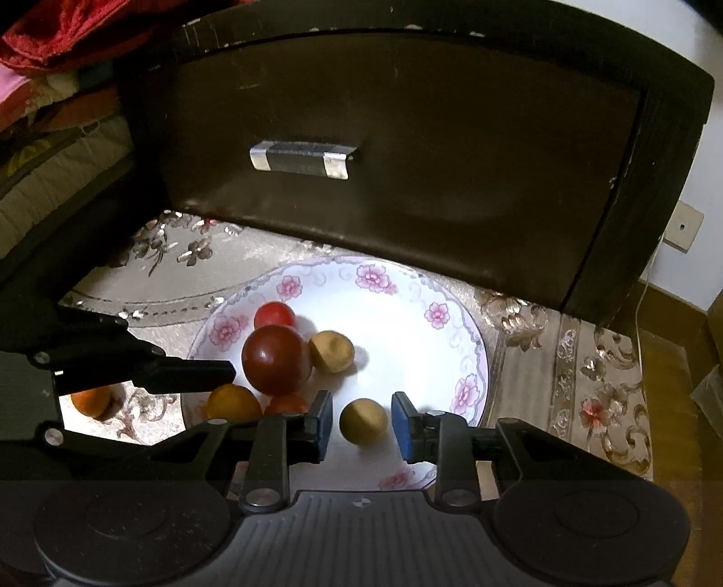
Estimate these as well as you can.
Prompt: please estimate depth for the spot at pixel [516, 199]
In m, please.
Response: 0.198

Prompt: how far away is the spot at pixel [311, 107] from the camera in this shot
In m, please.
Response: 0.209

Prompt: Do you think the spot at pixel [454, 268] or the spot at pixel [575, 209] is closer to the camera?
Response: spot at pixel [575, 209]

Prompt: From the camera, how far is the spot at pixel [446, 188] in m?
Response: 0.216

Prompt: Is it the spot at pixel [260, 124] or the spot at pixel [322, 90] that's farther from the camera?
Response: spot at pixel [260, 124]

